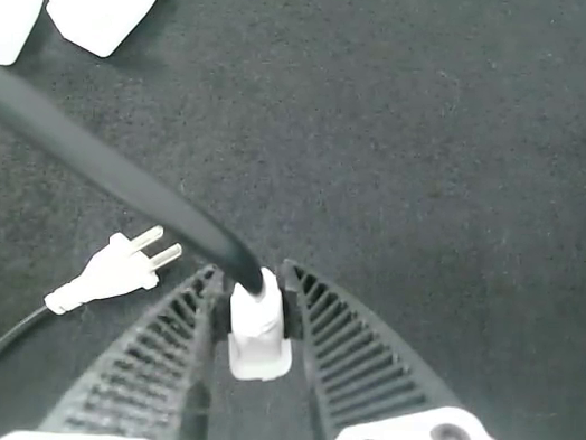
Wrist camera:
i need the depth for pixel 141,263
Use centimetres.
18.5 centimetres.

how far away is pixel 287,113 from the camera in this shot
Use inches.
8.7 inches.

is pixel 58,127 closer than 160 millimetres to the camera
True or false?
True.

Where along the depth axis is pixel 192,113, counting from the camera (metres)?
0.224 metres.

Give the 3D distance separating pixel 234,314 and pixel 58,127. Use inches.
2.4 inches.

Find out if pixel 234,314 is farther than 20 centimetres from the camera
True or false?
False.

